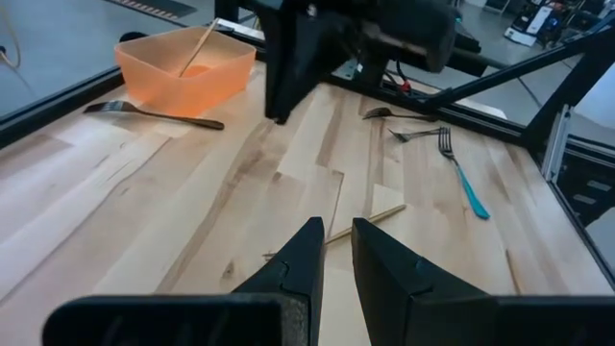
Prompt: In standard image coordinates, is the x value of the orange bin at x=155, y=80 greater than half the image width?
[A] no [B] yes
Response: A

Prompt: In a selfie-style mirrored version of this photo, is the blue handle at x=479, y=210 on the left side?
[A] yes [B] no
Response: A

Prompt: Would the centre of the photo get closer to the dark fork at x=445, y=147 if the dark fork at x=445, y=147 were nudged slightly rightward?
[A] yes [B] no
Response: B

